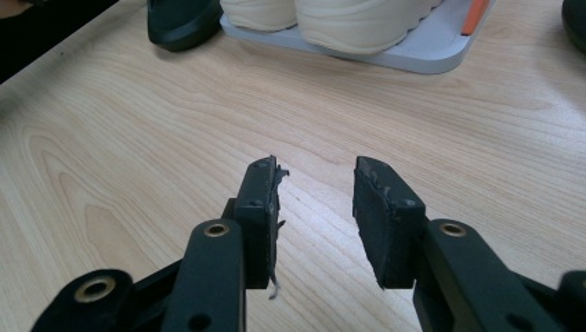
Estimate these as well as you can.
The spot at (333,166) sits 192 mm from the camera.
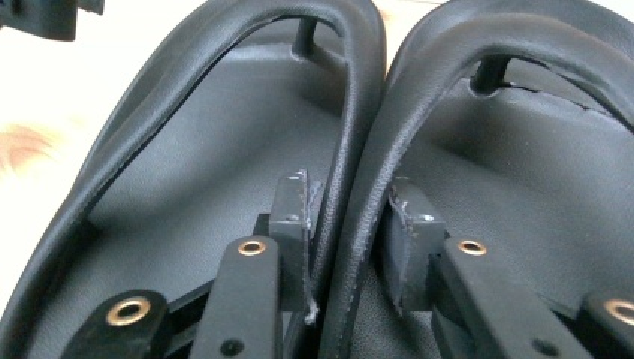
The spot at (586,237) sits 120 mm from the camera.
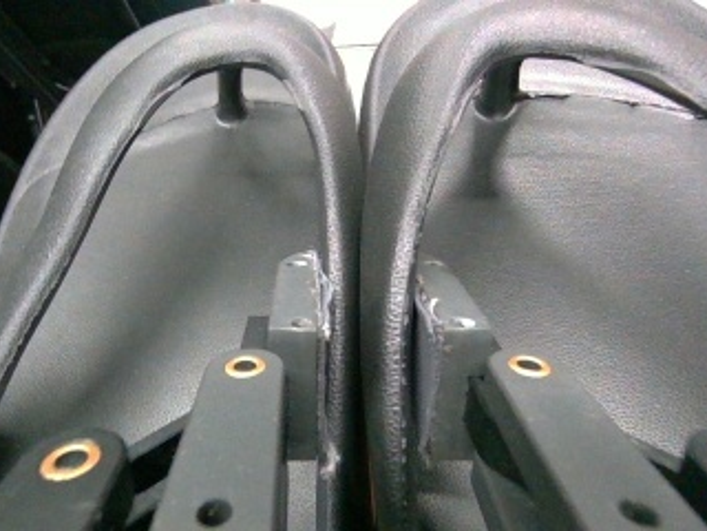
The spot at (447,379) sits 77 mm from the camera.
